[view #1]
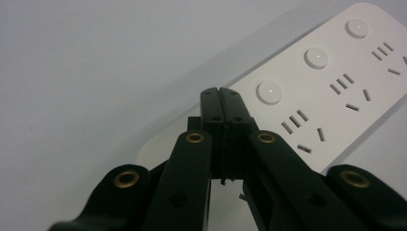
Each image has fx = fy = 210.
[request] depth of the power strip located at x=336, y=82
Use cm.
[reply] 12.9 cm
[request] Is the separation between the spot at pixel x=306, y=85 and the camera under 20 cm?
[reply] yes
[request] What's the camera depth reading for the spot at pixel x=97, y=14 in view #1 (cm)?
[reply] 18.2 cm
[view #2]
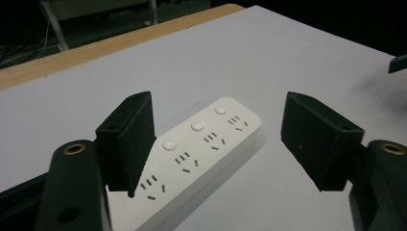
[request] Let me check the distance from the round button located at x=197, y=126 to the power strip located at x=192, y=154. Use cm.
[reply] 3.8 cm
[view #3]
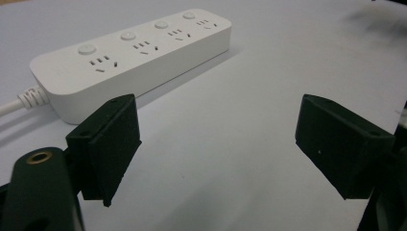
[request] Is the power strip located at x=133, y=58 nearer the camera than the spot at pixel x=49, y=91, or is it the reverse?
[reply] the spot at pixel x=49, y=91
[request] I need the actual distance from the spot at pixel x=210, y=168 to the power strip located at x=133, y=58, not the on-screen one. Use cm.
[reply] 11.5 cm
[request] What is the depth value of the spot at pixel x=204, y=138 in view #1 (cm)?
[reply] 7.7 cm
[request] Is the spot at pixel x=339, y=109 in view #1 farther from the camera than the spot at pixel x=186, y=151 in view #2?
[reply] no
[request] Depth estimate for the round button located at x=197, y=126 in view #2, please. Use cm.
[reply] 24.9 cm
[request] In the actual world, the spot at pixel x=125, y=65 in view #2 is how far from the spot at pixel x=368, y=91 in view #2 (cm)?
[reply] 45.1 cm
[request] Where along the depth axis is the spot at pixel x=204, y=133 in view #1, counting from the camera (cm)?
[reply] 7.9 cm
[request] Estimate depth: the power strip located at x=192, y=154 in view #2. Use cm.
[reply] 22.5 cm
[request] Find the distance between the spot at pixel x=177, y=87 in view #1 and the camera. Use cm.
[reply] 15.9 cm
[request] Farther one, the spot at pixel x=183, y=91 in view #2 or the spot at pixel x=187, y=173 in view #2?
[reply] the spot at pixel x=183, y=91 in view #2
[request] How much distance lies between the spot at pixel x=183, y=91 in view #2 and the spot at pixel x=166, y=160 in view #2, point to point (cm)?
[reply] 15.2 cm
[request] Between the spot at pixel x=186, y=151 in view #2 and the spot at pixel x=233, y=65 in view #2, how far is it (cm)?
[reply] 24.3 cm
